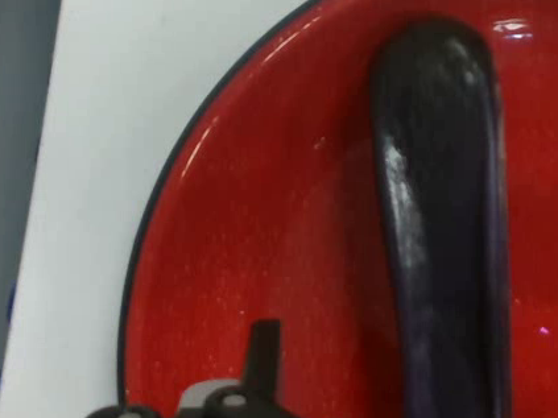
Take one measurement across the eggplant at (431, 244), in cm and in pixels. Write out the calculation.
Actual size ≈ 3.2 cm
Opposite edges: (388, 248), (506, 239)
Size in the image = sqrt((506 - 388)^2 + (248 - 239)^2) = 118 px
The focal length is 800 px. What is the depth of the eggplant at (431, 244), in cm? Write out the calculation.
Distance = focal length * actual size / size in the image = 800 * 3.2 / 118 = 21.7 cm
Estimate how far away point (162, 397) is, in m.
0.233
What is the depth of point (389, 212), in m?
0.219
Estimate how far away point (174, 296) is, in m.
0.239
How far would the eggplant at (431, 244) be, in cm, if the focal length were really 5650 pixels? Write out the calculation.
Distance = focal length * actual size / size in the image = 5650 * 3.2 / 118 = 153.2 cm
